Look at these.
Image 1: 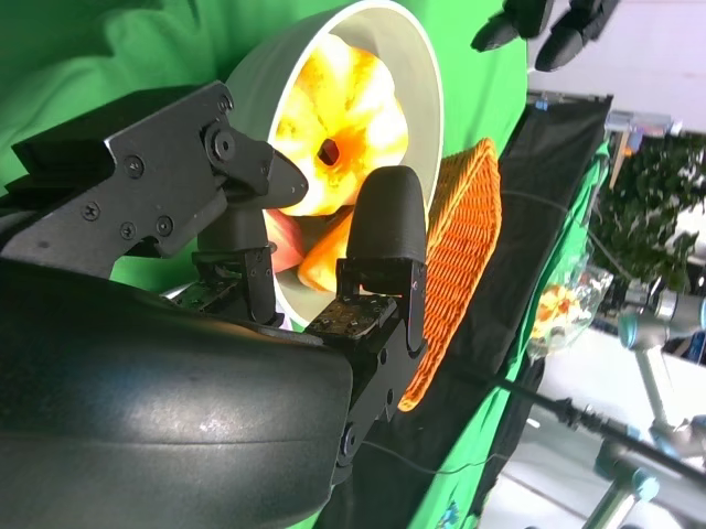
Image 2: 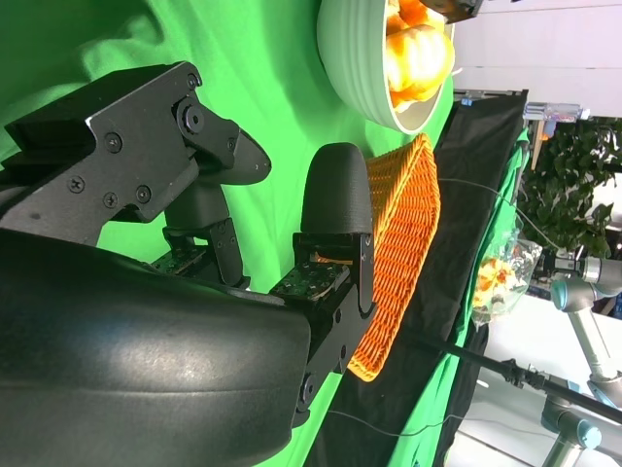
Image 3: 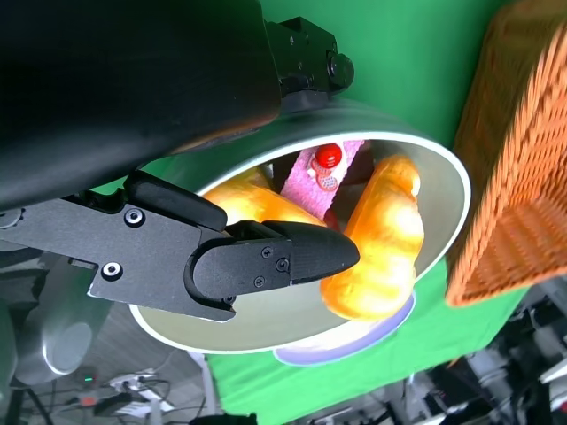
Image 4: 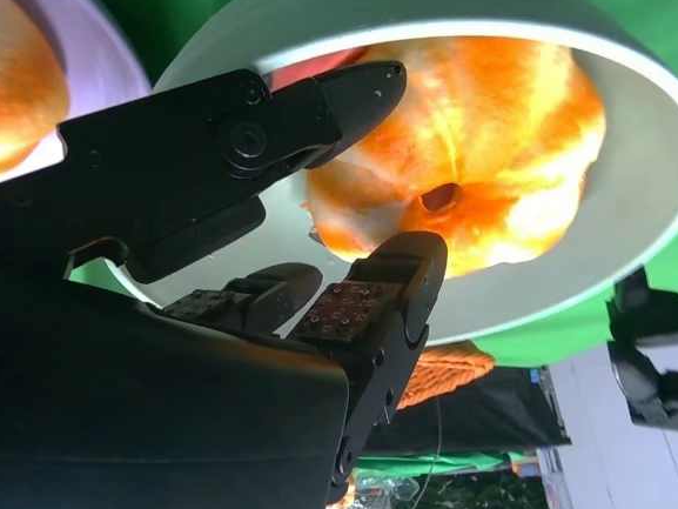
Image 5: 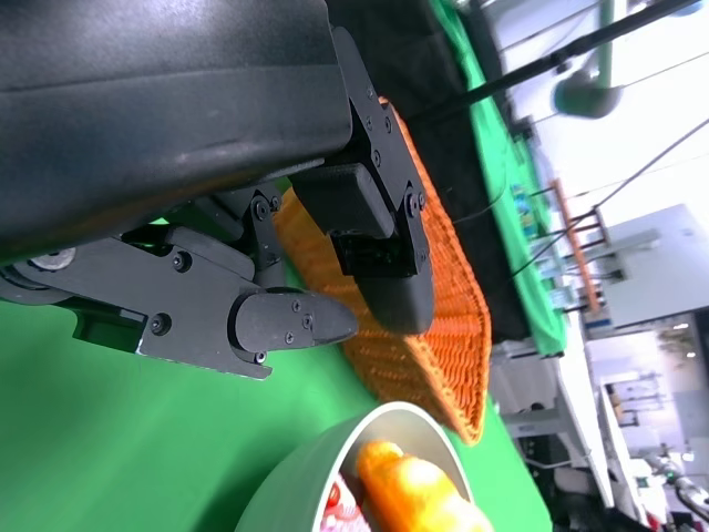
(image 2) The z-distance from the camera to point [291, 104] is 0.36m.
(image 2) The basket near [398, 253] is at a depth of 0.57m.
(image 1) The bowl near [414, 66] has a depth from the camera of 0.29m.
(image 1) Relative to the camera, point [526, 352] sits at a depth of 1.12m.
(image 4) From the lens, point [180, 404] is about 0.05m away.
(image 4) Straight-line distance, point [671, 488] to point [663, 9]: 2.40m.
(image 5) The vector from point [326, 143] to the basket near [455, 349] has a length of 0.44m.
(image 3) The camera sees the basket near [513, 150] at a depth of 0.20m.
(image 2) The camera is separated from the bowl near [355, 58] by 0.32m.
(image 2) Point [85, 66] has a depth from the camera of 0.21m.
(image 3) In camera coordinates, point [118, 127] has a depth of 0.07m.
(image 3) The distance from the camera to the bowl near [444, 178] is 0.22m.
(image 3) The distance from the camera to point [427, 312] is 0.56m.
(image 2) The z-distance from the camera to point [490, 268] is 0.99m.
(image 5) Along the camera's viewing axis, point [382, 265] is 0.14m out.
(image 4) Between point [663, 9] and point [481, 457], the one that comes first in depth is point [663, 9].
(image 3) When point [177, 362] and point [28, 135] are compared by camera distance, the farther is point [177, 362].
